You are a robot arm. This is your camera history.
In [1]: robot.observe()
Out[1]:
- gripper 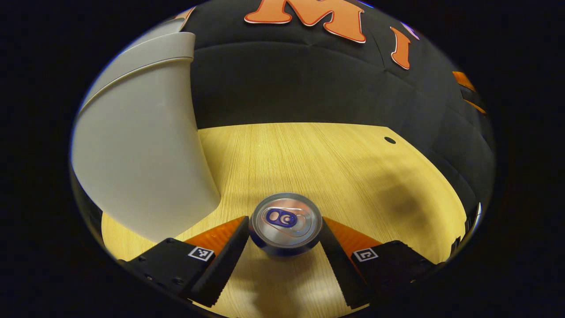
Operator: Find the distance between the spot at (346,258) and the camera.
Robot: 6.8 cm
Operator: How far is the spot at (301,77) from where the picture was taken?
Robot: 35.7 cm
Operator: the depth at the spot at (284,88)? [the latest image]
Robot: 38.2 cm
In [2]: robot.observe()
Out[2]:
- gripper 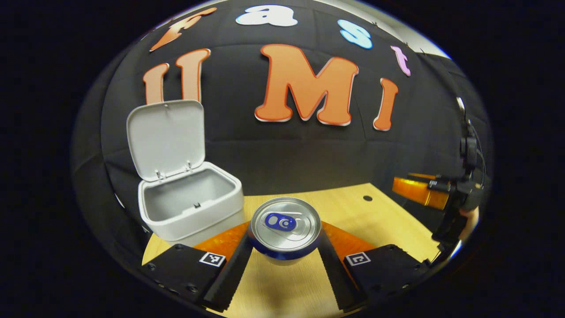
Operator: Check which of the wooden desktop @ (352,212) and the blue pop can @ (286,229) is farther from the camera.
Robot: the wooden desktop
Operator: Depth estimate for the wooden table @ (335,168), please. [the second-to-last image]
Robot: 33.5 cm
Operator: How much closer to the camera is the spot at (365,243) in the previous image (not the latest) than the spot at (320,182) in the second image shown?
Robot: 61.6 cm
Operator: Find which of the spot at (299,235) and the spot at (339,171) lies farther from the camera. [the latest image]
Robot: the spot at (339,171)
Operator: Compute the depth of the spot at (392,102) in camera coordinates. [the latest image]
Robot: 49.1 cm
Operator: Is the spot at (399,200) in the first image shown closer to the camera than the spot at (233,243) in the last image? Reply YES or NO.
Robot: NO
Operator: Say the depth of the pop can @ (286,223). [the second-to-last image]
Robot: 11.4 cm
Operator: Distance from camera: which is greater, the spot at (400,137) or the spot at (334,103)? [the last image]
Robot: the spot at (400,137)
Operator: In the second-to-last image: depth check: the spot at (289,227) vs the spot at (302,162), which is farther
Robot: the spot at (302,162)
